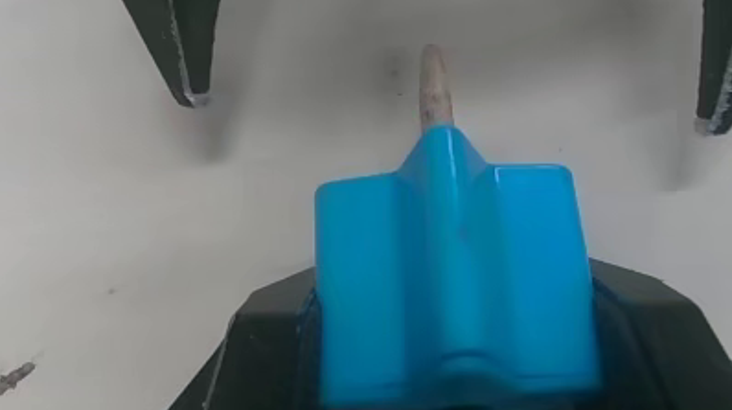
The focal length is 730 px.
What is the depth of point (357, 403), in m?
0.07
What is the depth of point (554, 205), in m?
0.08
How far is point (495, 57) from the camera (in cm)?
12.4
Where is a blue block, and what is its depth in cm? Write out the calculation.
Position in the image: (453, 274)
Endpoints: (447, 125), (461, 406)
Size in the image = sqrt((461 - 447)^2 + (406 - 125)^2) = 281 px
Physical size: about 3.1 cm
Distance from the camera = focal length * physical size / size in the image = 730 * 3.1 / 281 = 8.1 cm
